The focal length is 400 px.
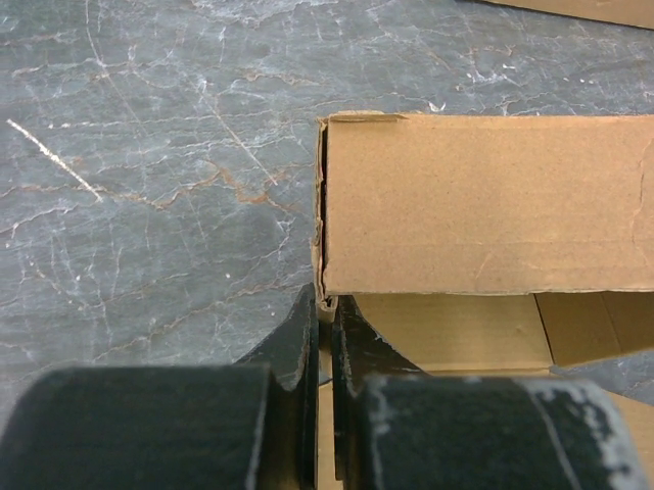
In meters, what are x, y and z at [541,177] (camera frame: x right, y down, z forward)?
(0.059, -0.020, 0.113)

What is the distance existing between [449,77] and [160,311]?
0.231m

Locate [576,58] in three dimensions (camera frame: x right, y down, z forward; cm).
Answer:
(18.2, -14.0, 29.7)

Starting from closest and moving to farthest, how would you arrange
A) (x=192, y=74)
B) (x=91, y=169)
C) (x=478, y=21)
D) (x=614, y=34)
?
(x=91, y=169) → (x=192, y=74) → (x=478, y=21) → (x=614, y=34)

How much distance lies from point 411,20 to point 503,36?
71mm

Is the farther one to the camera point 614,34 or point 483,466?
point 614,34

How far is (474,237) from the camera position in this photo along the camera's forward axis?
4.13 inches

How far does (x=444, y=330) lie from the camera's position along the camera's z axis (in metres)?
0.195

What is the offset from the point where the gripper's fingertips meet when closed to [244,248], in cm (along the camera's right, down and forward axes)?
(-4.3, -1.8, 5.5)

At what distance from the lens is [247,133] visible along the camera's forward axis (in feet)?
0.752

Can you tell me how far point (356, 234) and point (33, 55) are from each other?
23.8cm

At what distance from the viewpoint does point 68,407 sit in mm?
32

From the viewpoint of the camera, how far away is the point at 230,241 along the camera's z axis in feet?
0.672

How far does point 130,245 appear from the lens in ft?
0.643

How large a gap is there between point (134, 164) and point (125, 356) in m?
0.099

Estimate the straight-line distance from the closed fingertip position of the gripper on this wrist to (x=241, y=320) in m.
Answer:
0.062

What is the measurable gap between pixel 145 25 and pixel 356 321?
24.1 centimetres

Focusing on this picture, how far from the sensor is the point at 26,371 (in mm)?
170

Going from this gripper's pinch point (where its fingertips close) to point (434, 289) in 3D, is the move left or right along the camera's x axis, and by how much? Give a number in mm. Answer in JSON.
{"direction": "right", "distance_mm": 27}

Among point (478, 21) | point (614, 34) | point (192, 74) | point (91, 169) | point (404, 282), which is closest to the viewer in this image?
point (404, 282)

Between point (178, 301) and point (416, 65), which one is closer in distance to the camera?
point (178, 301)

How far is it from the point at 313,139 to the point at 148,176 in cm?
9.3

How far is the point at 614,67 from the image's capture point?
0.300m

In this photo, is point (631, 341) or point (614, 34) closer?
point (631, 341)

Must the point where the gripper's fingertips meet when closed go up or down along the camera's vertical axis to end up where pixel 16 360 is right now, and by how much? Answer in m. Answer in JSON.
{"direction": "down", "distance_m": 0.030}

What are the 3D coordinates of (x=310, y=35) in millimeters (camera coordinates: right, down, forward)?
(-15, -139, 263)

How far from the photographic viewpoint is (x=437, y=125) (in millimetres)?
121
